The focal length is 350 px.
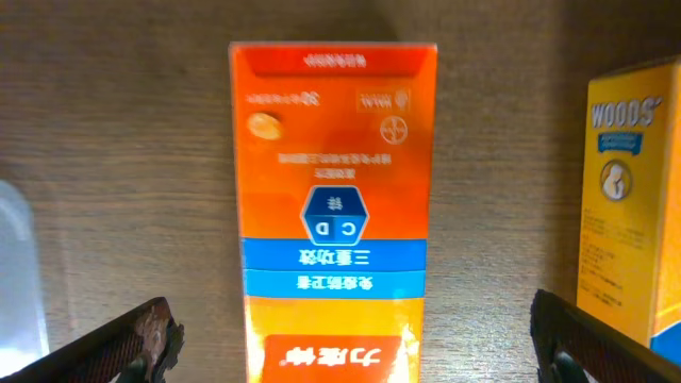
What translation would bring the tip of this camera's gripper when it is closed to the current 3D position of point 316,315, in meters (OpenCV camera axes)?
(-0.007, 0.011, 0.031)

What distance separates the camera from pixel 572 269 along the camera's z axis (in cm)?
16.1

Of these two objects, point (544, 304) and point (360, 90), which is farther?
point (360, 90)

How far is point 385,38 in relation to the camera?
148 mm

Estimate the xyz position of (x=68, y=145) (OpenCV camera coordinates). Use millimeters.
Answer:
(-126, -21, 160)

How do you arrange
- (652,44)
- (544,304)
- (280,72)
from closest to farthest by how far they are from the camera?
(544,304) → (280,72) → (652,44)

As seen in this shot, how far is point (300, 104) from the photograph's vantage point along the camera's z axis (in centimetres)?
11.5

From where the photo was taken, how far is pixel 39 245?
16.8cm

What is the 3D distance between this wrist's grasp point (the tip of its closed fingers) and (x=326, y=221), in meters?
0.035

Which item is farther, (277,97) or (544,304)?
(277,97)

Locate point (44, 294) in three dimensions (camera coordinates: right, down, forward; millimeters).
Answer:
(-148, 52, 172)

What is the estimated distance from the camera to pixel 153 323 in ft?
0.269

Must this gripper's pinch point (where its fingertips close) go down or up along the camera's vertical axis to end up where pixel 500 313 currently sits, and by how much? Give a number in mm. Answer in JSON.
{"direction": "down", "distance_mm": 25}

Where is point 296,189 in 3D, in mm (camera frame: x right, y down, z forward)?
(-14, 0, 119)

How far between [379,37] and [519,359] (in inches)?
6.58

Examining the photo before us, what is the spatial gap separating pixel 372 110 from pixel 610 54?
0.114 metres

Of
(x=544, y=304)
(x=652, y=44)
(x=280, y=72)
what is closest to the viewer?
(x=544, y=304)

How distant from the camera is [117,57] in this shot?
0.154 metres

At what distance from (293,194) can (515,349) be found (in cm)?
13.8

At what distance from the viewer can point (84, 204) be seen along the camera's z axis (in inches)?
6.48

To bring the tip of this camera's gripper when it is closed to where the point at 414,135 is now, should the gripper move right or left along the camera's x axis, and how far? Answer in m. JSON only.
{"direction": "right", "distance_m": 0.026}

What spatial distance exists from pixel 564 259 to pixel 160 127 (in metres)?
0.198

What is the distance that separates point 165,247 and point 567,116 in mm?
195

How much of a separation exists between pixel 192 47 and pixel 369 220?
11.0 cm

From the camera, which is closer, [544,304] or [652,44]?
[544,304]

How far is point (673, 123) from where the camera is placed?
0.361ft

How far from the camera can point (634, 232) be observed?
0.414ft
